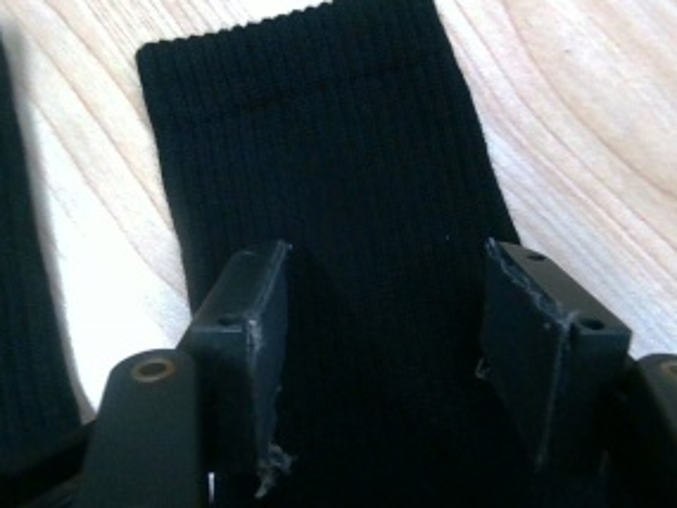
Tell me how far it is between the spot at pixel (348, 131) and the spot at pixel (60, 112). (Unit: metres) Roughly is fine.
0.07 m
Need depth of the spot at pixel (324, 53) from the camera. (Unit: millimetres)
124 mm
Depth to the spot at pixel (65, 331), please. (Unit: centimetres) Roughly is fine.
11 cm
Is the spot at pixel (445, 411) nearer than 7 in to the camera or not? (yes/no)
Yes
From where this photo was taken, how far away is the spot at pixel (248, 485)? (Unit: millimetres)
89 mm
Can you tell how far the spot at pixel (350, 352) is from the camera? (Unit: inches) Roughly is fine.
4 in
